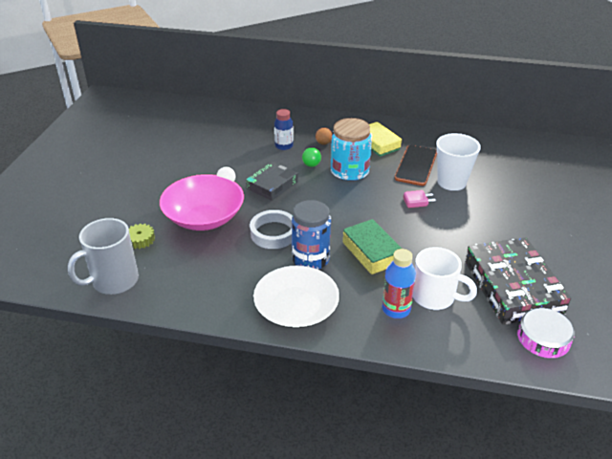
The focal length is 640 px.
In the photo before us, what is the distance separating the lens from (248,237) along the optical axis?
50.63 inches

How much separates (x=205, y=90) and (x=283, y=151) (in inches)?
13.79

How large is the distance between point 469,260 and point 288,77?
2.387 feet

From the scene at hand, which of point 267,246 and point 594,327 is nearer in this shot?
point 594,327

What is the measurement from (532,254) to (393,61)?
24.87 inches

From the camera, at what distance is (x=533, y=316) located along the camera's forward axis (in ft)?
3.530

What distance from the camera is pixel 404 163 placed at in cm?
147.7

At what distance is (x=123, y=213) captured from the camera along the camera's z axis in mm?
1345

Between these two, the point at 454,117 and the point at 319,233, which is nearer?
the point at 319,233

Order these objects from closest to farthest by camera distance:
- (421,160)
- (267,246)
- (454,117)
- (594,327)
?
(594,327) < (267,246) < (421,160) < (454,117)

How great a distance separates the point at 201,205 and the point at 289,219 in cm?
20.0

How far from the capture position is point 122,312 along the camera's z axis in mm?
1128

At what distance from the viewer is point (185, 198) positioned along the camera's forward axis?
1.357 metres

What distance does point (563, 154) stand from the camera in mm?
1525

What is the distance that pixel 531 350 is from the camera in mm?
1054

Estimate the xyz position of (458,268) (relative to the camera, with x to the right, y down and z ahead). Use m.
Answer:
(0.265, 0.067, 1.118)

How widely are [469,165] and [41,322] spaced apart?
1.445 meters

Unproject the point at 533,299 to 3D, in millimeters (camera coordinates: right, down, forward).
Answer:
(386, 119, 1095)

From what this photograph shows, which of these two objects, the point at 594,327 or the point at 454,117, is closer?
the point at 594,327

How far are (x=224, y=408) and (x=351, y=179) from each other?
2.611ft

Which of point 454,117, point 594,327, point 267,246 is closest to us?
point 594,327

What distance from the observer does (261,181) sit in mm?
1393

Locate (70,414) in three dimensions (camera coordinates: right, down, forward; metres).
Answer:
(-0.657, 0.516, 1.796)
